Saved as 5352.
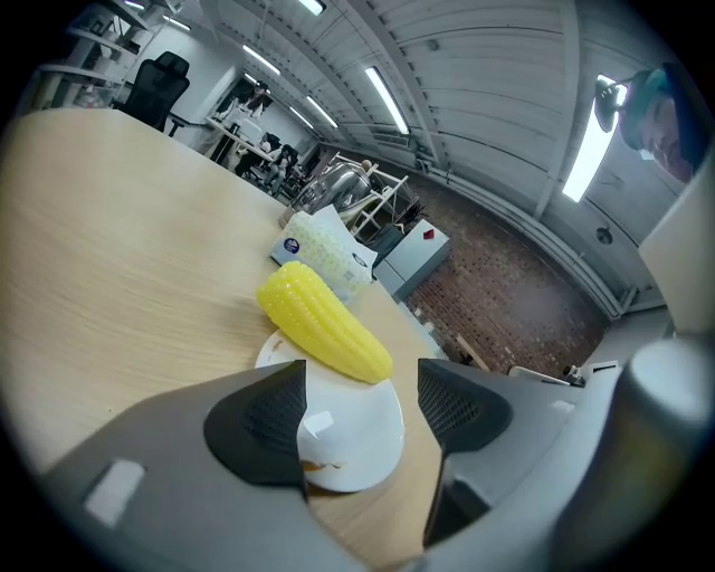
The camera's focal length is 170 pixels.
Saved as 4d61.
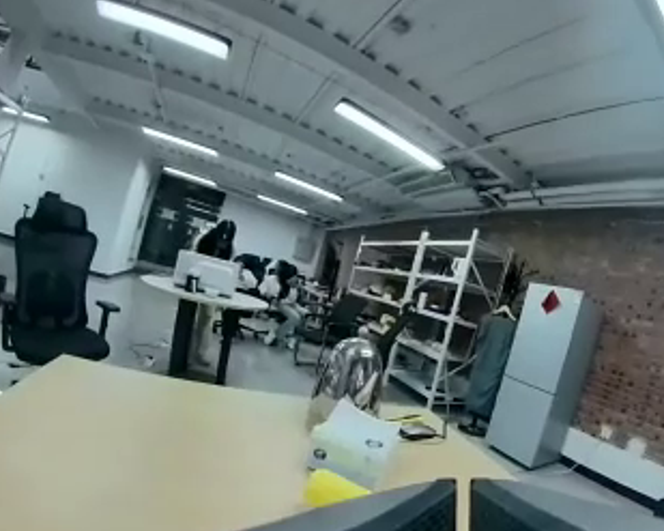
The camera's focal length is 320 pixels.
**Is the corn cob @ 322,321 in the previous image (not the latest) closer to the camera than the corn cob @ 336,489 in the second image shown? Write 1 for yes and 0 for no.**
1

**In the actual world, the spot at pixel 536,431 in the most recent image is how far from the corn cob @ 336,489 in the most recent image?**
About 2.290 m.

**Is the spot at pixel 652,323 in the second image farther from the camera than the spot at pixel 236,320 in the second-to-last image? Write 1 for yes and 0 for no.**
1

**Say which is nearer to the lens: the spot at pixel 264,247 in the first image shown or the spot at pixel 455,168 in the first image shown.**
The spot at pixel 264,247 in the first image shown.

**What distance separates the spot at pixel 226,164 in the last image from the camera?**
About 5.569 m.

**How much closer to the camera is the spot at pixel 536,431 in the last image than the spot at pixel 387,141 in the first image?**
1.092 m.

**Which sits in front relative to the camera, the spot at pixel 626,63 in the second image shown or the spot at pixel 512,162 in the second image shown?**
The spot at pixel 626,63 in the second image shown.

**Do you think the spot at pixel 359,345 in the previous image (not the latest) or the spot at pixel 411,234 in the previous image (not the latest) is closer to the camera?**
The spot at pixel 359,345 in the previous image (not the latest).

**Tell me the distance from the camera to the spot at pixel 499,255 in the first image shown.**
About 2.099 m.

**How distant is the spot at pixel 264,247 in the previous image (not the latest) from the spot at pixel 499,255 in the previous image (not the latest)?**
About 2.927 m.

